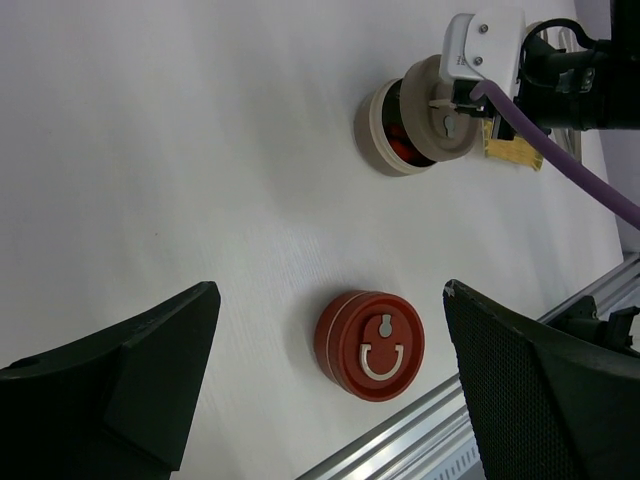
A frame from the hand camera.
Q: Based on this wrist cam shot, is the red lid left of where the TCP is now? Write 1 for yes and 0 for no.
A: 0
Q: How much approach distance remains between the fingertips and the red lid? (Unit: centimeters)
A: 10.9
